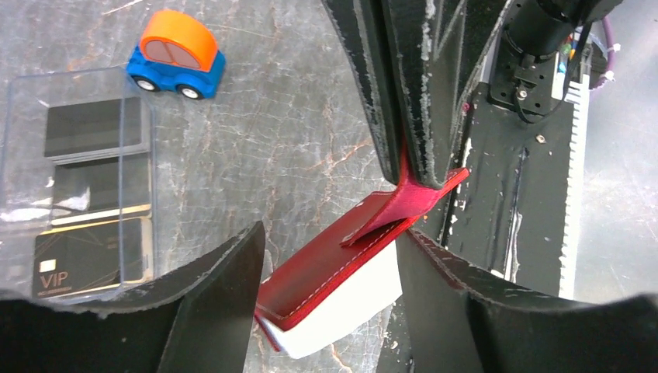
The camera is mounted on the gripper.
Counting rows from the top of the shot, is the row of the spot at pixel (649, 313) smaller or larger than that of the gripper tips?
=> larger
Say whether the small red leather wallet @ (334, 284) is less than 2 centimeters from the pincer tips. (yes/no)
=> no
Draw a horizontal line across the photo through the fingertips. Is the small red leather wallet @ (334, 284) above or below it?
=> below
